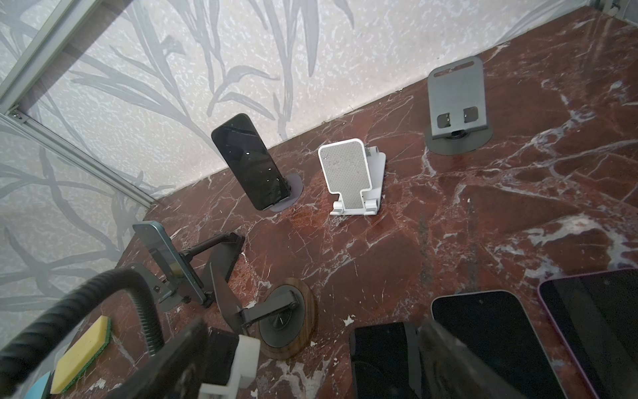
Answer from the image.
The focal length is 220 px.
**In the wrist view, how should the gripper be shifted to sit in line with the dark phone at pixel x=236, y=137? A rough figure will do. Reply in plain English.**
You point straight at the dark phone at pixel x=236, y=137 after moving 11 centimeters left and 1 centimeter up.

**Could you work out the full three-part move from my fingertips to the round wooden-based stand at pixel x=284, y=330? A rough figure will do. Reply in plain English.**
To touch the round wooden-based stand at pixel x=284, y=330, the robot must shift its gripper 3 centimeters left, 17 centimeters down and 12 centimeters forward.

**How much do the fingers need to go left or right to get in line with the black folding phone stand at pixel x=182, y=286? A rough figure will do. Reply in plain English.**
Laterally, the black folding phone stand at pixel x=182, y=286 lies away from the gripper tips by 20 centimeters left.

**What is the distance between the camera and the dark phone at pixel x=236, y=137? A rough figure will do. Reply in plain English.**
In camera coordinates, the dark phone at pixel x=236, y=137 has a depth of 36 centimeters.

**gripper pushed 40 centimeters where it points... still short of the black folding phone stand at pixel x=182, y=286? Reply YES or NO.**
NO.

